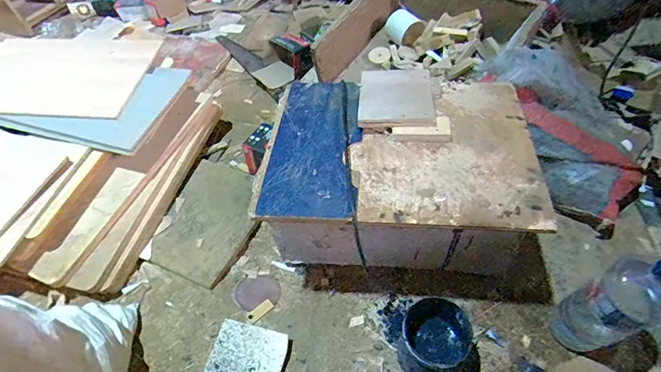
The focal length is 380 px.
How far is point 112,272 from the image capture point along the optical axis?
30.51 inches

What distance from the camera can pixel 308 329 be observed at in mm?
730

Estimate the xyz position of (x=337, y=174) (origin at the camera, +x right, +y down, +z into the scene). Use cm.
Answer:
(1.2, -1.9, 61.9)

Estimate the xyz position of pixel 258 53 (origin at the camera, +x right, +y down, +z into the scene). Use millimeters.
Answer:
(-238, -440, 1251)

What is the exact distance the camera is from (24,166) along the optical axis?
31.08 inches

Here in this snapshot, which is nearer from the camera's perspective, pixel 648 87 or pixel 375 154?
pixel 375 154

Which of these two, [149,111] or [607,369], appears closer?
[607,369]

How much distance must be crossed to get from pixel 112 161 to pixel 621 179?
3.561 feet

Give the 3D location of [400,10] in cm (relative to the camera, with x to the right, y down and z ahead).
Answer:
(19.6, -49.4, 106.5)

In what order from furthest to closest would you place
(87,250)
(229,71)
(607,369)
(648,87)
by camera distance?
(229,71) > (648,87) > (87,250) > (607,369)

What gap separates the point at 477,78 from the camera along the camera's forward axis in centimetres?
87.5

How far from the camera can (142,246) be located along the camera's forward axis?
32.67 inches

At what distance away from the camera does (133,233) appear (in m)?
0.822

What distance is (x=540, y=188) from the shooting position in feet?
1.854

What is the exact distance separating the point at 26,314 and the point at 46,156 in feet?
1.425

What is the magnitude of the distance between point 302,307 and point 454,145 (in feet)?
1.419

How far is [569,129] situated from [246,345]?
836mm

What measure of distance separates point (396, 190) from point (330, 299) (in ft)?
1.017

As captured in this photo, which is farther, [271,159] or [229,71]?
[229,71]

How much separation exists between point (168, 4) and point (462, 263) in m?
1.449

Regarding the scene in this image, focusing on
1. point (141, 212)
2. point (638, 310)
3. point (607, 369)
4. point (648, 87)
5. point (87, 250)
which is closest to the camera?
point (638, 310)

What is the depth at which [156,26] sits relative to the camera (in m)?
1.432

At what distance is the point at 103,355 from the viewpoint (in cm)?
57.6
